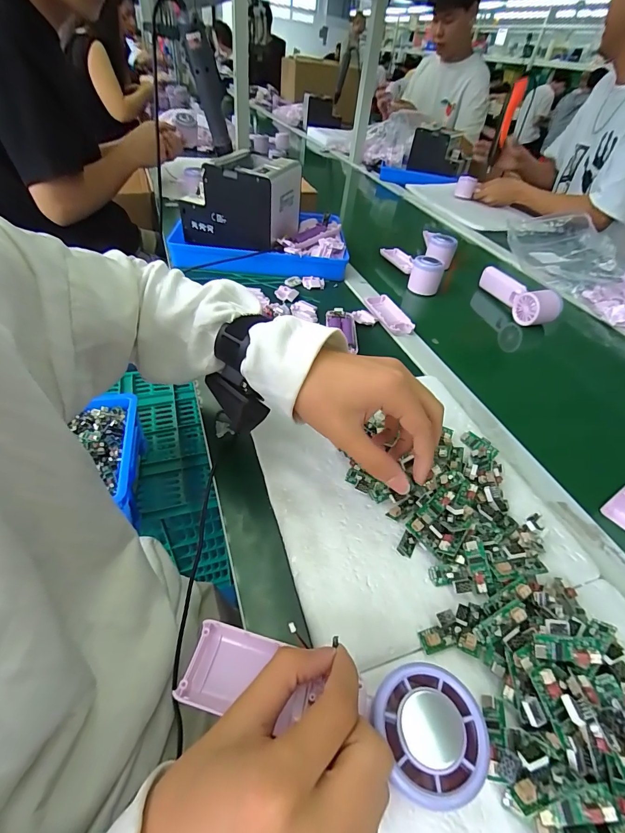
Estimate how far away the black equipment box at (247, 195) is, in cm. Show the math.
Edge pixels: (178, 203), (300, 203)
True size ≈ 21.9 cm
Size in pixels = 300 - 178 = 122 px
Focal length ≈ 370 px
Depth = focal length · true size / size in pixels = 370 · 21.9 / 122 = 66.4 cm
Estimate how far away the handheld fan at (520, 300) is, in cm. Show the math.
Edge pixels: (479, 280), (560, 314)
True size ≈ 15.9 cm
Size in pixels = √((560 - 479)² + (314 - 280)²) = 88 px
Depth = focal length · true size / size in pixels = 370 · 15.9 / 88 = 66.9 cm
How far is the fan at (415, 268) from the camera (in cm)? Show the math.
Edge pixels: (380, 253), (444, 272)
True size ≈ 13.1 cm
Size in pixels = √((444 - 380)² + (272 - 253)²) = 67 px
Depth = focal length · true size / size in pixels = 370 · 13.1 / 67 = 72.3 cm
